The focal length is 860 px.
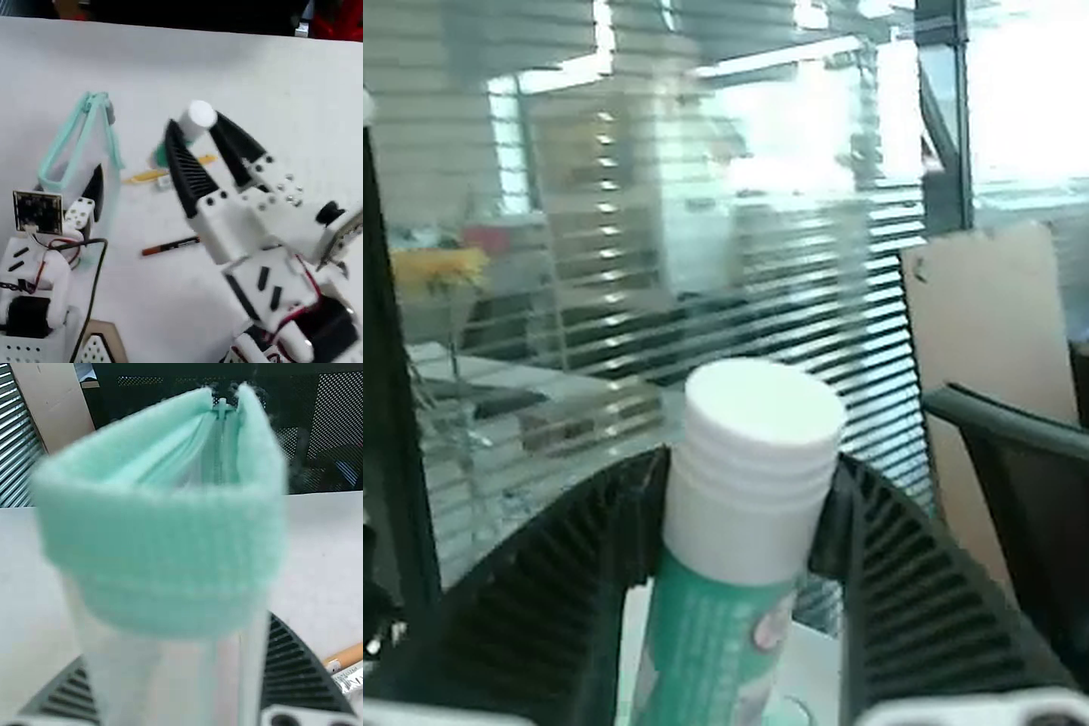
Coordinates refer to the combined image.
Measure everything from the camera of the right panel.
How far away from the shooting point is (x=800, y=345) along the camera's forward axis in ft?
3.53

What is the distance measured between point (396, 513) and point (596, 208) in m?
0.34

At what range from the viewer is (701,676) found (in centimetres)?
12.8

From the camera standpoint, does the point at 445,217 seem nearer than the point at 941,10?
Yes

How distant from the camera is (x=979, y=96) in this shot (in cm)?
129.7

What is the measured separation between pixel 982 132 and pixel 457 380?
91.4 cm

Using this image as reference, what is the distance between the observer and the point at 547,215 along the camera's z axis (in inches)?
32.06

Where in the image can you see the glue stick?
(737, 529)

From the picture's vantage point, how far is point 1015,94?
53.92 inches

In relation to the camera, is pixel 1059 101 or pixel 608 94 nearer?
pixel 608 94

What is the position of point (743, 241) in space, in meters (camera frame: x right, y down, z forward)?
(0.020, -0.142, 0.998)

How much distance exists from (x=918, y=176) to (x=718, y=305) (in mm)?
420

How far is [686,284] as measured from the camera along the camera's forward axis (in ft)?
3.10

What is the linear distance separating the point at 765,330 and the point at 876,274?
22.4cm

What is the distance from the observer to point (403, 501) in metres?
0.71

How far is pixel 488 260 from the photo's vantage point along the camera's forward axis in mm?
777

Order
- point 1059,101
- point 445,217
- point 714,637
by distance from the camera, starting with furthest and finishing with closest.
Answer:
1. point 1059,101
2. point 445,217
3. point 714,637

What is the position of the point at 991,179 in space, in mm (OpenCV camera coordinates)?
(414, -286, 1340)
